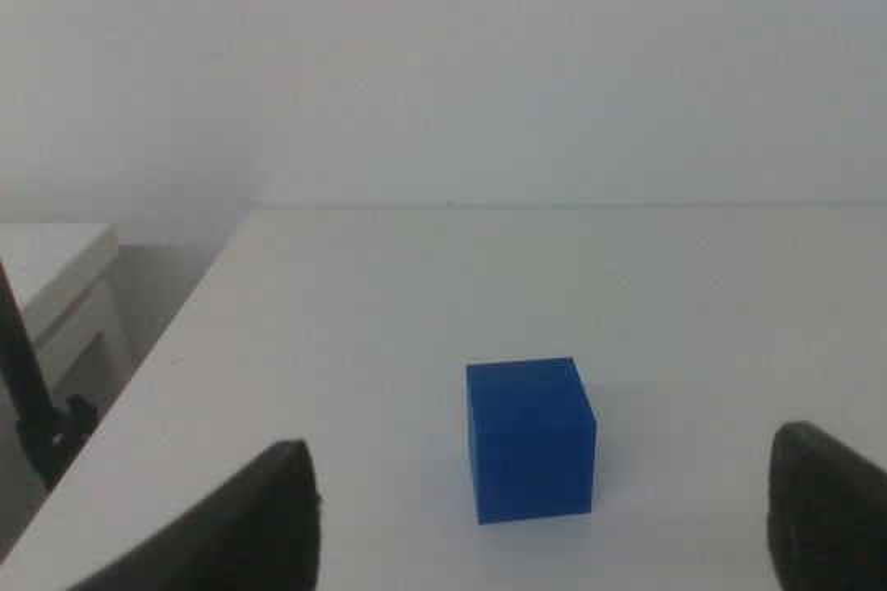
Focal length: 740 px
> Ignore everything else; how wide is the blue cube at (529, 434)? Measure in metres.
Around 0.053 metres.
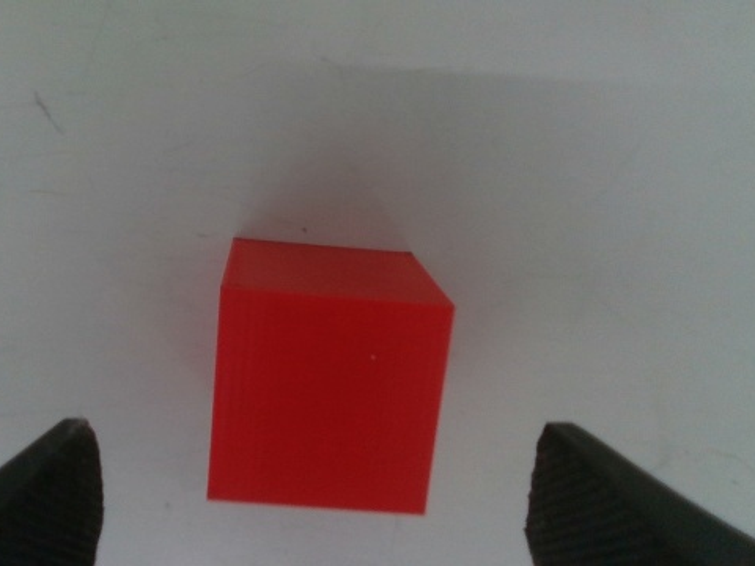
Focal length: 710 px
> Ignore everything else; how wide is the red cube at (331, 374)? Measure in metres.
Around 0.048 metres.
